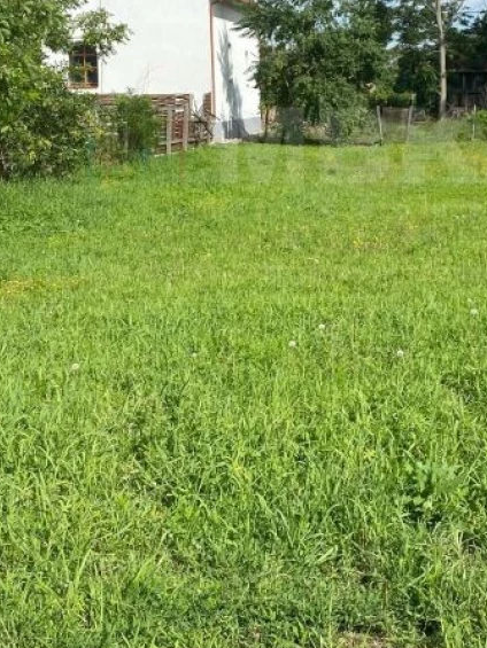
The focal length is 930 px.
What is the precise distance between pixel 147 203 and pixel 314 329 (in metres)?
7.24

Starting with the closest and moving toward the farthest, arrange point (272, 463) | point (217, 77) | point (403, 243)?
1. point (272, 463)
2. point (403, 243)
3. point (217, 77)

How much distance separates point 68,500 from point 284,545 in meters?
0.81

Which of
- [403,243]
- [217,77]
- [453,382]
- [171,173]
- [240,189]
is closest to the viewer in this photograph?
[453,382]

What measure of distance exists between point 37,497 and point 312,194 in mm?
10539

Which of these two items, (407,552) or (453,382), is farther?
(453,382)

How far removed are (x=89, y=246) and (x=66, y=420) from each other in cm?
510

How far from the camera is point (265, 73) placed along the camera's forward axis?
2790 centimetres

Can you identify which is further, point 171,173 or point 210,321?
point 171,173

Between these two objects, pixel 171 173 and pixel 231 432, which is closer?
pixel 231 432

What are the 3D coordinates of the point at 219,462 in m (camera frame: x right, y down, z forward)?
(-0.08, 0.51, 3.63)

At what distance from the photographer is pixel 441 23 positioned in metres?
39.2

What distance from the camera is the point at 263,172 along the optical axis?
18.0 meters

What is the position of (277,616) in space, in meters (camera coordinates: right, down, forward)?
(0.10, 0.81, 2.73)

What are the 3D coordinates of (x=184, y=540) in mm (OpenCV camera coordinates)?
(-180, 680, 3119)

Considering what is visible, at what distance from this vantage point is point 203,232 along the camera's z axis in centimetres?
986

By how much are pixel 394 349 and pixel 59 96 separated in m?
12.0

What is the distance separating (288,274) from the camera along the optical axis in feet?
23.8

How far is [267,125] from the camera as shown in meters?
30.5

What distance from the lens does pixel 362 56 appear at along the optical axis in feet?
88.8

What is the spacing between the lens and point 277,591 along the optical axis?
9.27 feet

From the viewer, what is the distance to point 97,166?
1705 centimetres

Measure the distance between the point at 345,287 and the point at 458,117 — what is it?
28.9 meters
